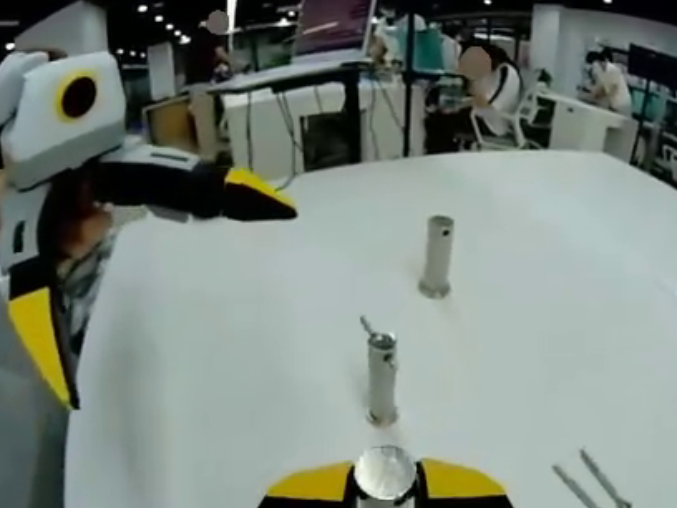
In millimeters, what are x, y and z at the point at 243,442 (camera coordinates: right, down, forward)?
(-59, 107, 179)

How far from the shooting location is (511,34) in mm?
4779

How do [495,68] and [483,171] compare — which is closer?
[483,171]

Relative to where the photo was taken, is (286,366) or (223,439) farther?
(286,366)

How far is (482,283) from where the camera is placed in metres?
0.294

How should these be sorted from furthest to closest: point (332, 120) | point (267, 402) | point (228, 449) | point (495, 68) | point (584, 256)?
point (332, 120) > point (495, 68) > point (584, 256) > point (267, 402) > point (228, 449)

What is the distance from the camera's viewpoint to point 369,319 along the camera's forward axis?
0.263 m

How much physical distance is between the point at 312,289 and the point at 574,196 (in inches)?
18.16

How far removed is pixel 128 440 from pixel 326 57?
2.478 ft

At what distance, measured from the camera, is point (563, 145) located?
9.327 feet

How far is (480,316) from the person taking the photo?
0.842 ft

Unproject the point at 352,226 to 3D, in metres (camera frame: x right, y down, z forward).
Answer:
(0.016, -0.031, 0.397)

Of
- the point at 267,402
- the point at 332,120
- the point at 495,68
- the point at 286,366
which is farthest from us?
the point at 332,120

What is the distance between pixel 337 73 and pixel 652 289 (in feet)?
1.914

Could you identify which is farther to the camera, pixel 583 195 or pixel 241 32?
pixel 241 32

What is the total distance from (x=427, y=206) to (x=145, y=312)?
343mm

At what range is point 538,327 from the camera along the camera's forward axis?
23.9 centimetres

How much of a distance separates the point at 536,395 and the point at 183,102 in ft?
16.520

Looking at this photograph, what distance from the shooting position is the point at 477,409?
0.608 ft

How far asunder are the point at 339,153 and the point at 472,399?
2.449 meters

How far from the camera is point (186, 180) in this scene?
0.189 metres

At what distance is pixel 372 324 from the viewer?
0.846 ft

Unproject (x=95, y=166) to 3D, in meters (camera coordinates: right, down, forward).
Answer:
(-0.145, -0.057, 0.170)
